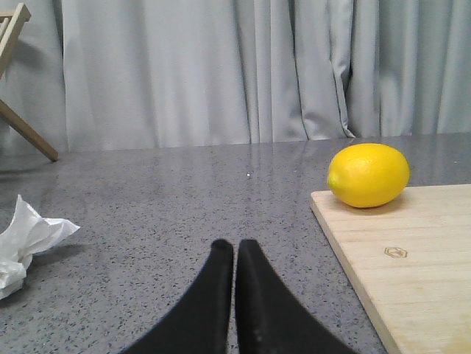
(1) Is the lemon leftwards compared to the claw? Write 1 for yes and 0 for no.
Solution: 0
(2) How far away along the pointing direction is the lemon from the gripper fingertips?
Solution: 21.9cm
